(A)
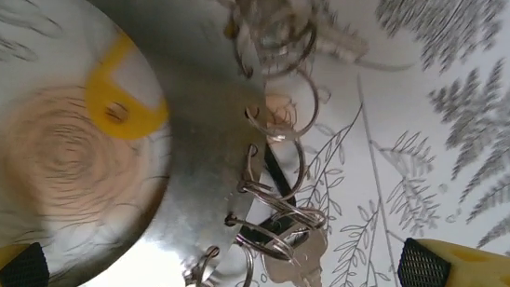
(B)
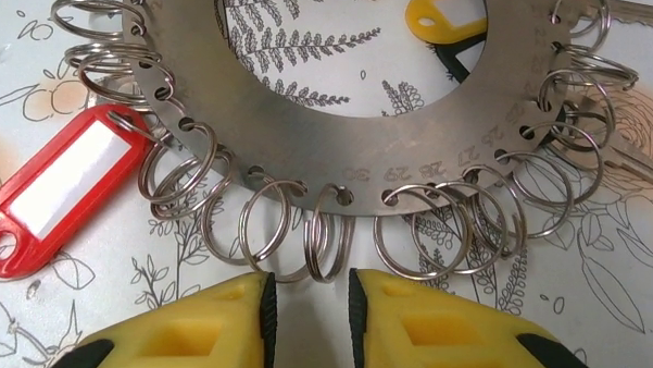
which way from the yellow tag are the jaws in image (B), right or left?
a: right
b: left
b

